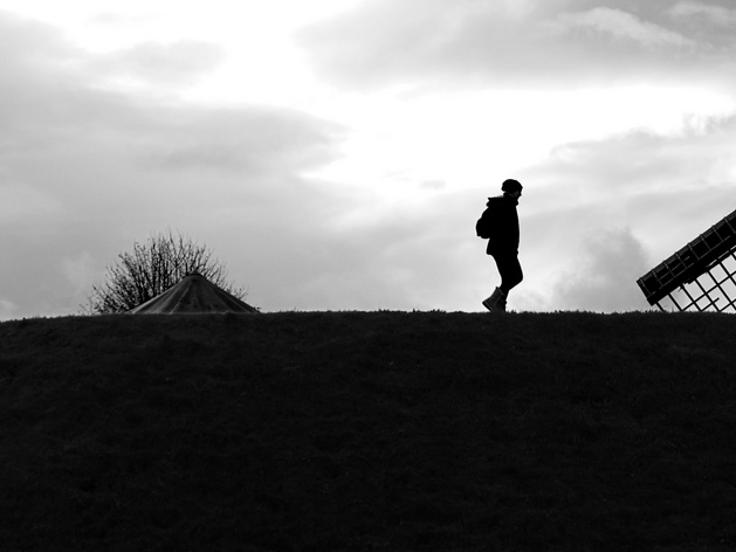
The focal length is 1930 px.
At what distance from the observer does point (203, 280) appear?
4534cm

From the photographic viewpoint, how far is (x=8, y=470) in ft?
111

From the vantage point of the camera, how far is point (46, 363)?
123 feet

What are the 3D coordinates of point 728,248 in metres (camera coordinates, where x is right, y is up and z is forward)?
(8.77, 0.67, 46.62)

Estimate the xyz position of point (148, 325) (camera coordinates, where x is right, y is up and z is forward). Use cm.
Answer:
(-431, -98, 3882)

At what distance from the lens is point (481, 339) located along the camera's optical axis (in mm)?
37725

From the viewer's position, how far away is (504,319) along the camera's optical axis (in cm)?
3892

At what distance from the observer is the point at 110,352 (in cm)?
3763

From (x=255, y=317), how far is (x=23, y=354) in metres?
4.49

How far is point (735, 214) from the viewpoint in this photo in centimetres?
4654

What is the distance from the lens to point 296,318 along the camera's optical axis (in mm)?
38862

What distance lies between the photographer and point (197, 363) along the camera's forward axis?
36.9 m

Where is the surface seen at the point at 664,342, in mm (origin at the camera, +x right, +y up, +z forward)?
(5851, -1312, 37968)
